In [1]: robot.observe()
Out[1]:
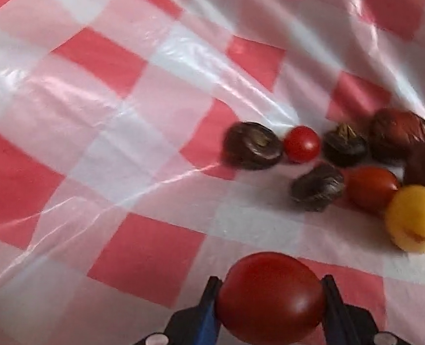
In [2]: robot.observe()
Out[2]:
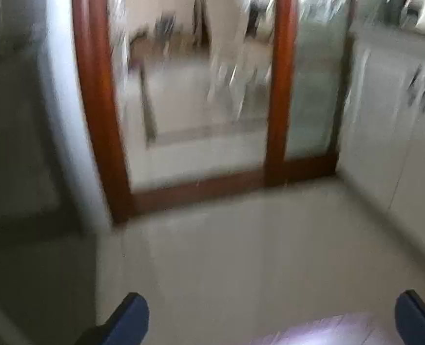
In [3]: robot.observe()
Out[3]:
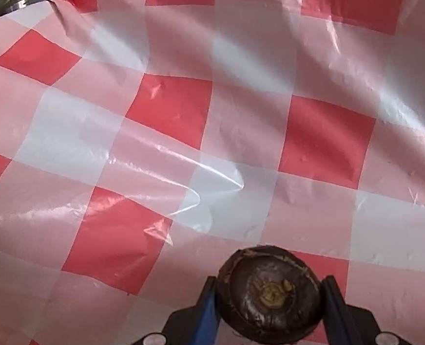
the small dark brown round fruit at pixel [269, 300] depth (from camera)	10cm
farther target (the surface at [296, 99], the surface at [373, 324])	the surface at [296, 99]
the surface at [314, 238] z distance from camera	17cm
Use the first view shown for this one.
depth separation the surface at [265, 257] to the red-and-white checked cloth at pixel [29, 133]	4cm
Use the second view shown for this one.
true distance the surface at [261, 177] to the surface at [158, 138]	83cm
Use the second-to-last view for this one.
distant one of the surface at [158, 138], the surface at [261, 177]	the surface at [158, 138]
